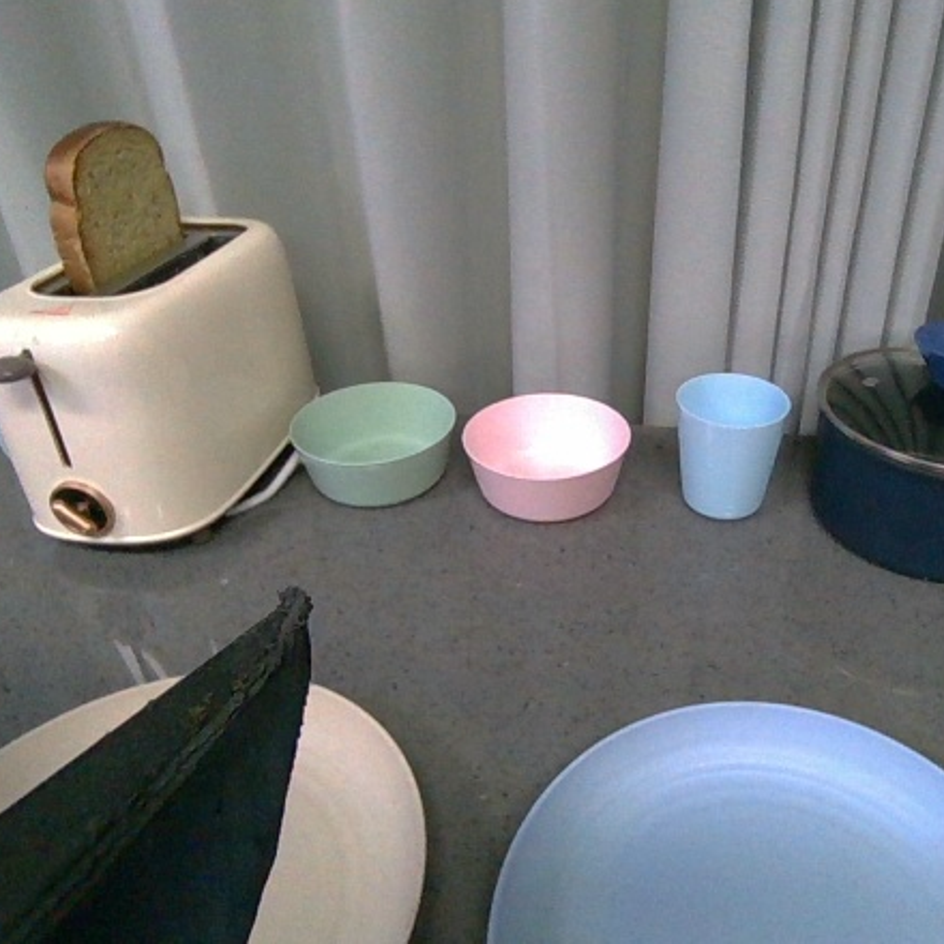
Query: In the picture, would the cream plate located at (344, 885) be moved right or left to get to the light blue plate located at (741, 820)?
Result: Right.
Query: Moving forward 0.3 m, would the gripper's fingertips stop short of the light blue plate located at (741, 820)? Return a boolean.
Result: False
